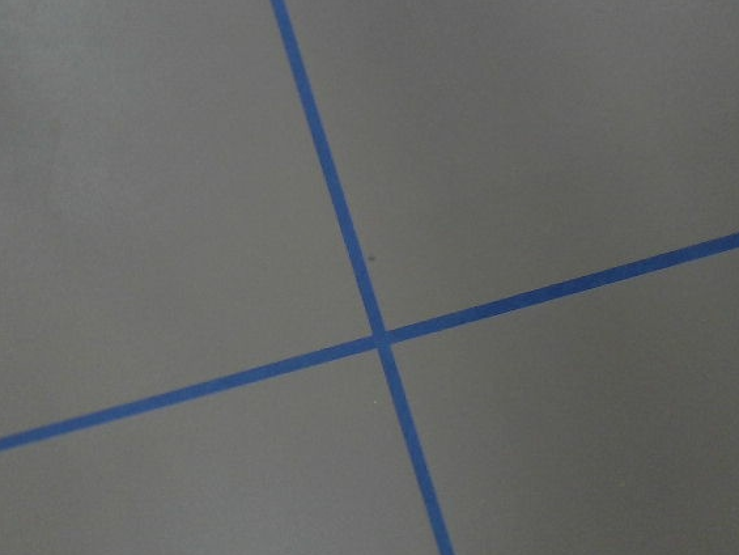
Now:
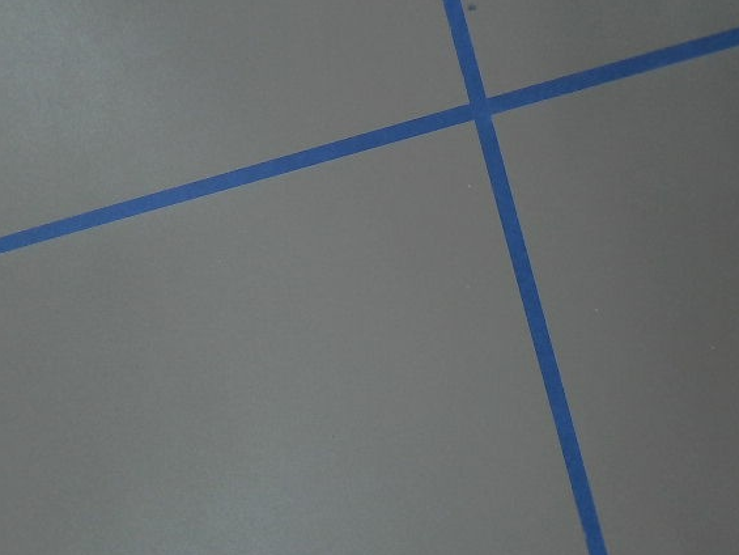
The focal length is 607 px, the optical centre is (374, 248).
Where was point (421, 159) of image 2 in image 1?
[333, 381]
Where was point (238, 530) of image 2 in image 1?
out of view
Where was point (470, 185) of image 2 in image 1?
[374, 404]
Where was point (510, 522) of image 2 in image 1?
out of view
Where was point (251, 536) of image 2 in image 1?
out of view
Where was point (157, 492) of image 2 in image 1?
out of view
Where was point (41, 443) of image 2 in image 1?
out of view
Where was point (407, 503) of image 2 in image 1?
out of view
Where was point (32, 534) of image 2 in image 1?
out of view
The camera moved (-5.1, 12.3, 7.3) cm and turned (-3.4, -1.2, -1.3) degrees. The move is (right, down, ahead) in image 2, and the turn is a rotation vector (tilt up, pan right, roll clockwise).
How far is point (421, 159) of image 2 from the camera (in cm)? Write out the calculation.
In image 1: (333, 381)
Lens distortion: small
With the camera's turn undone = (333, 381) rotated by (3.4, 1.2, 1.3) degrees = (344, 343)
Parallax in y = 343 - 159 = 184 px
Pixels from centre = 343 - 248 = 95 px
Depth = (focal length × move down - pixels from centre × move ahead) / parallax = (607 × 12.3 - 95 × 7.3) / 184 = (7466.1 - 693.5) / 184 = 6772.6 / 184 = 36.8 cm
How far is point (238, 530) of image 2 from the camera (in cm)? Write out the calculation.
In image 1: out of view, so can't triangulate
Depth ≈ 38.1 cm
